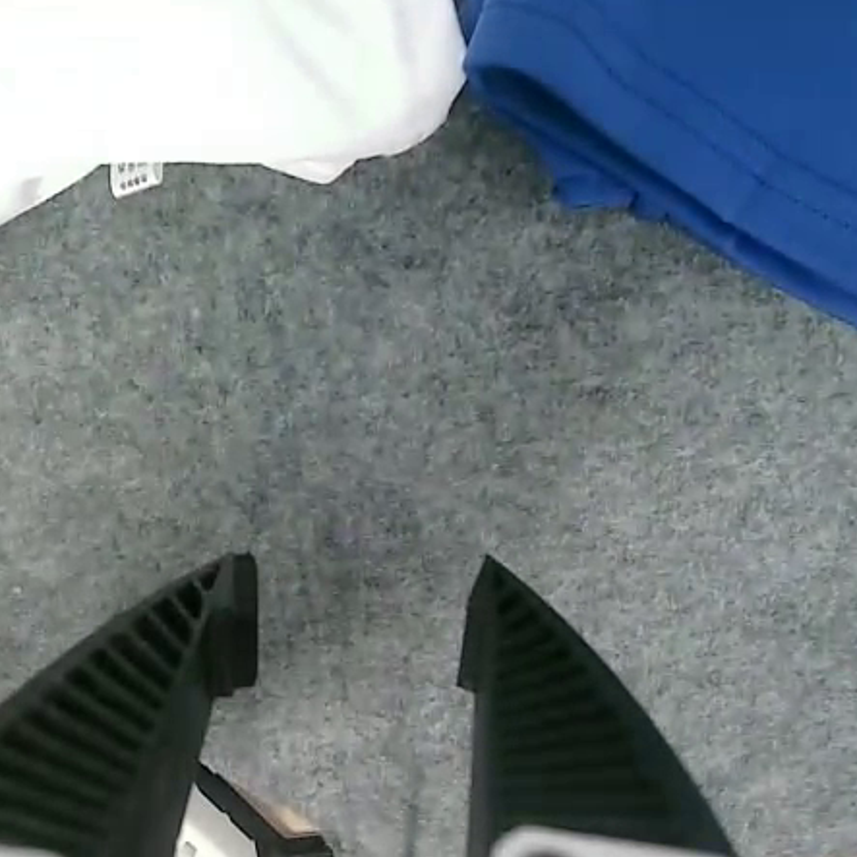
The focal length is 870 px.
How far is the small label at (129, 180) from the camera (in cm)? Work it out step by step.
Real size ≈ 1.2 cm
Endpoints: (111, 180), (161, 180)
Size in the image = 161 - 111 = 50 px
Distance = focal length * real size / size in the image = 870 * 1.2 / 50 = 20.9 cm
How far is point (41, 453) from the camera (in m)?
0.231
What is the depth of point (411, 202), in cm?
21.0
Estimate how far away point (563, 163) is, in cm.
18.6
